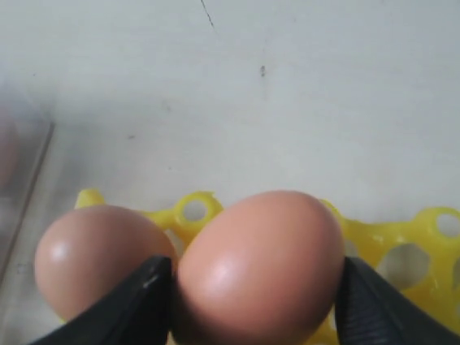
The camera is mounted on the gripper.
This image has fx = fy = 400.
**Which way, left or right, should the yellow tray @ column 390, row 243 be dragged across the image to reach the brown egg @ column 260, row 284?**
left

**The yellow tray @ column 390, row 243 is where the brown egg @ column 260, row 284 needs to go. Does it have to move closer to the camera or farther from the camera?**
farther

